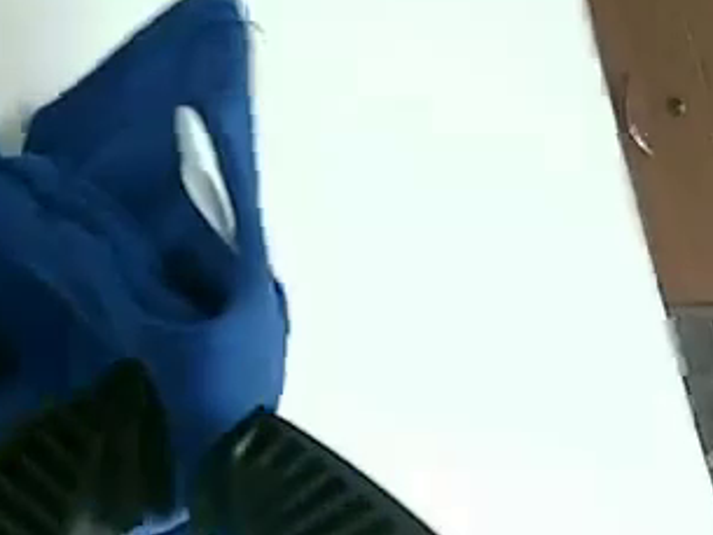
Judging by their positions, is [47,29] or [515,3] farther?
[515,3]

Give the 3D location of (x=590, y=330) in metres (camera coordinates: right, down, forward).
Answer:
(0.093, 0.025, 0.441)

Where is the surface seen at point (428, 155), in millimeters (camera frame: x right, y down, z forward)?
(27, -43, 405)

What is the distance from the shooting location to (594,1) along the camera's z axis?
1.37 m

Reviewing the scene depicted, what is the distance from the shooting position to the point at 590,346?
1.443ft

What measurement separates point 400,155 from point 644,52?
1.02 metres

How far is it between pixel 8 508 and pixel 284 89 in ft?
0.92

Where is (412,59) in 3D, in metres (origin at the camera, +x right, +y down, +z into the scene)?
(0.021, -0.079, 0.405)

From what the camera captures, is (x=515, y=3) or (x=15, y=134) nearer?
(x=15, y=134)

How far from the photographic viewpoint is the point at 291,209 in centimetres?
36.9

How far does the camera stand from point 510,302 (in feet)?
1.38

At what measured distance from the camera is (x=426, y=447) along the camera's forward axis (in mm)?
392

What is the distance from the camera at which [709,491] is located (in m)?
0.47

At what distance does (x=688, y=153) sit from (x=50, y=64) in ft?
3.67

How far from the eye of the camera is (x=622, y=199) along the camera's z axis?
1.504ft

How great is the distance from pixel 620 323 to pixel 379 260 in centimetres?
12.0

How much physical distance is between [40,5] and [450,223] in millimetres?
172

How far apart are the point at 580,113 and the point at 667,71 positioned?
0.92 metres

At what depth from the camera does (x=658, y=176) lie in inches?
53.86

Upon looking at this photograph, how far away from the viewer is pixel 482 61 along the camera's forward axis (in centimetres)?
42.4
